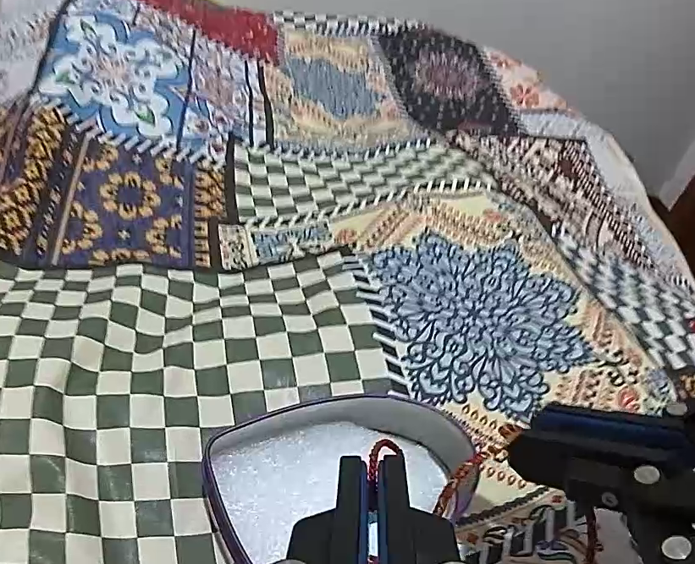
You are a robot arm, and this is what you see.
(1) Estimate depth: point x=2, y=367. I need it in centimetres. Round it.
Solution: ~18 centimetres
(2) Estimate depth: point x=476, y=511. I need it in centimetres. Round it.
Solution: ~20 centimetres
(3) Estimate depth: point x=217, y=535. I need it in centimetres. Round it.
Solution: ~18 centimetres
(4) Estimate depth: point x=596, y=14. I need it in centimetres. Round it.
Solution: ~133 centimetres
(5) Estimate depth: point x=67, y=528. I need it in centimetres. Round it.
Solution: ~15 centimetres
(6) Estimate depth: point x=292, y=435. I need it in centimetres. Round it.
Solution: ~19 centimetres
